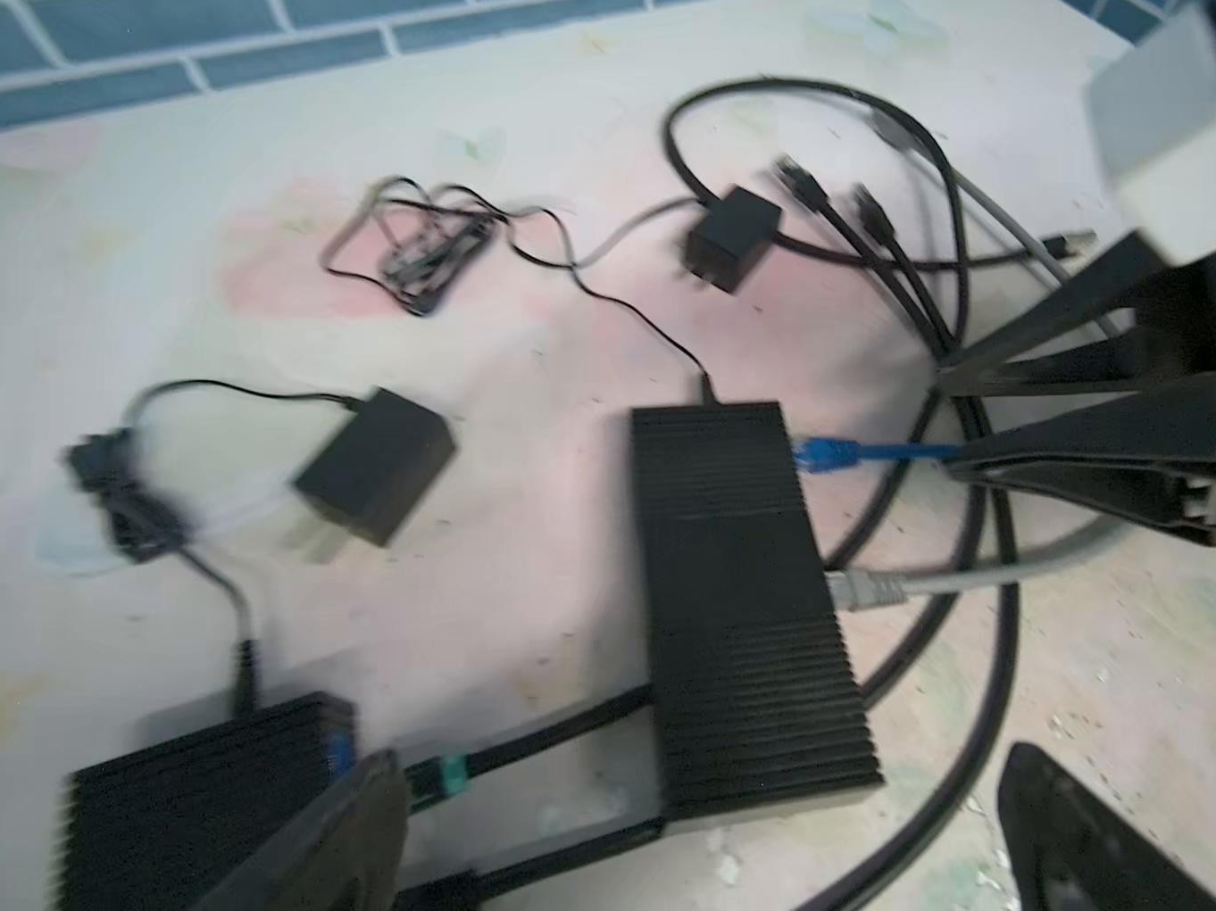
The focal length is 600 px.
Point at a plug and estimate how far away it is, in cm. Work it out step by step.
Position in the image: (729, 239)
Edge pixels: (699, 278), (762, 197)
Span in the image = √((762 - 699)² + (278 - 197)²) = 103 px
Actual span ≈ 5.5 cm
Depth = focal length × actual span / span in the image = 600 × 5.5 / 103 = 32.0 cm
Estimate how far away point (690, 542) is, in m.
0.22
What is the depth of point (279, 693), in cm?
20.9
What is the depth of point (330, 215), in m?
0.34
